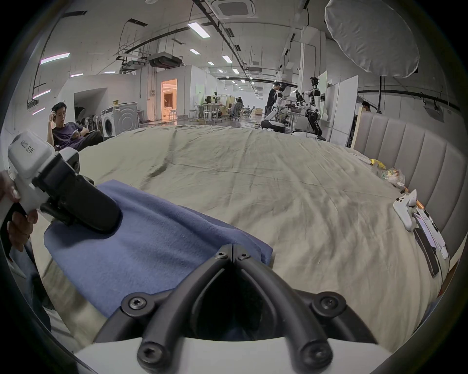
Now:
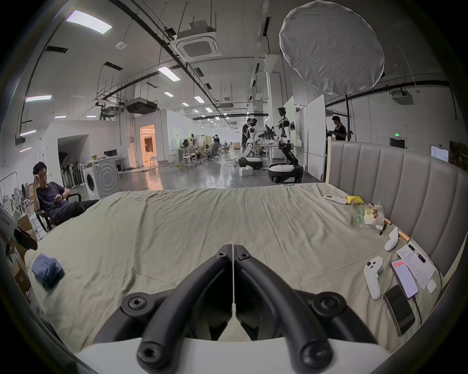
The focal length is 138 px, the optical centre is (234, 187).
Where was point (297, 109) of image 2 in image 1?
[329, 85]
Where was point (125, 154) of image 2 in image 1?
[143, 107]
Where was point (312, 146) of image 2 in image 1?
[338, 123]
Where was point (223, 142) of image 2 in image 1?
[246, 106]
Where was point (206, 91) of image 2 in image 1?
[235, 51]
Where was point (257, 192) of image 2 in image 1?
[288, 136]
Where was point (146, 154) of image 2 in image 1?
[165, 109]
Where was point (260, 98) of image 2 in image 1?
[291, 68]
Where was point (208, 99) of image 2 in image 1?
[236, 60]
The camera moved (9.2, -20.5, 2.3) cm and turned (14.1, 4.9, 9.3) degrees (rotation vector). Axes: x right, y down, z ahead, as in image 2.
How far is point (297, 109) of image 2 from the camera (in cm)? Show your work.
Match in image 1: (329, 85)
Lens distortion: too large to triangulate
Depth ≈ 353.1 cm
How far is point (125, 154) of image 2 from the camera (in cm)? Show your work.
Match in image 1: (143, 107)
Lens distortion: too large to triangulate
Depth ≈ 573.3 cm
